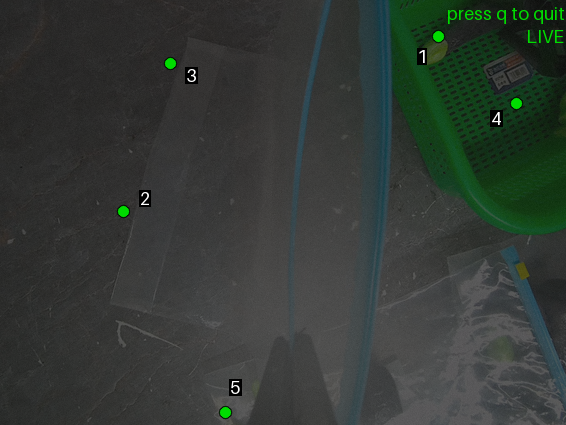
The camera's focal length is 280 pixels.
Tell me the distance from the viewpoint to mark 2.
291 millimetres
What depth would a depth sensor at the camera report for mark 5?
278 millimetres
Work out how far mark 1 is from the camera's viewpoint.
294 millimetres
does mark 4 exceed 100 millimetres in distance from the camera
yes
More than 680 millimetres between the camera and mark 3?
no
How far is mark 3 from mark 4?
385 millimetres
